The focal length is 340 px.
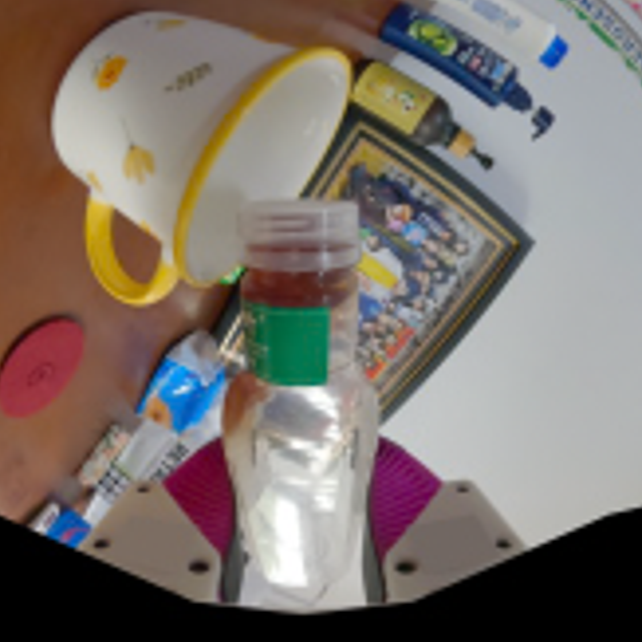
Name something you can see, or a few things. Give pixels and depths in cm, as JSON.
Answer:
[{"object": "white mug", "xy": [187, 120], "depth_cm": 6.9}]

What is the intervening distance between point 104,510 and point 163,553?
0.537 meters

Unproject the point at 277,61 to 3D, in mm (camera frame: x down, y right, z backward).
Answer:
(-66, -10, -68)

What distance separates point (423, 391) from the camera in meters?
0.635

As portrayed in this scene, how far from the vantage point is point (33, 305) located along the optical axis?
0.139 m

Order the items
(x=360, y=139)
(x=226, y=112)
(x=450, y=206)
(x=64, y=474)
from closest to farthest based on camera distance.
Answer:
1. (x=226, y=112)
2. (x=64, y=474)
3. (x=360, y=139)
4. (x=450, y=206)

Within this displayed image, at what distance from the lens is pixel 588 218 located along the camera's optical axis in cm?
43.7

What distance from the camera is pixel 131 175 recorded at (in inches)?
3.19

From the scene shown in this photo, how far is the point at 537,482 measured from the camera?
26.44 inches

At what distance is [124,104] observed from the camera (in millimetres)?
71

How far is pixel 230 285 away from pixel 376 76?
34.8 cm

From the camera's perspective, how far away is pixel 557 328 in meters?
0.527

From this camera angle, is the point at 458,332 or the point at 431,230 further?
the point at 458,332

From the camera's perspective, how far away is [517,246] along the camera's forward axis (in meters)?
0.446

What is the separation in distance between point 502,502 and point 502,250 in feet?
2.214

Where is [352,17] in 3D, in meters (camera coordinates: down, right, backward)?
(-0.281, 0.034, -0.224)

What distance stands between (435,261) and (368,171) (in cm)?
16.5

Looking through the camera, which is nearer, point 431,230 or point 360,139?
point 360,139
